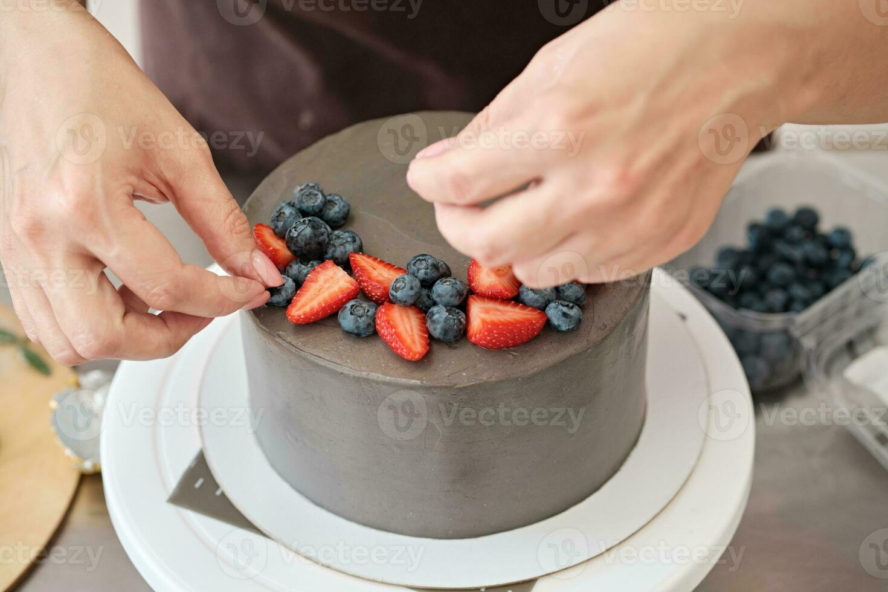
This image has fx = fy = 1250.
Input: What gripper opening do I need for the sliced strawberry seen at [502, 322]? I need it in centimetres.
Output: 2.0 centimetres
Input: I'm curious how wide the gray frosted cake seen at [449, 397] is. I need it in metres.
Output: 0.179 metres
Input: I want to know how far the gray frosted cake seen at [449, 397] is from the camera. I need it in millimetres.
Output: 509 millimetres
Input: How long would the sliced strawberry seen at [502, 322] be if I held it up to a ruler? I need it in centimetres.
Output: 3.2 centimetres
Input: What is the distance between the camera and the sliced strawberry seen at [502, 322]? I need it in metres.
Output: 0.514 metres
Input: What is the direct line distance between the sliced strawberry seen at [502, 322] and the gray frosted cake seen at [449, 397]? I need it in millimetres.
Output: 38 millimetres
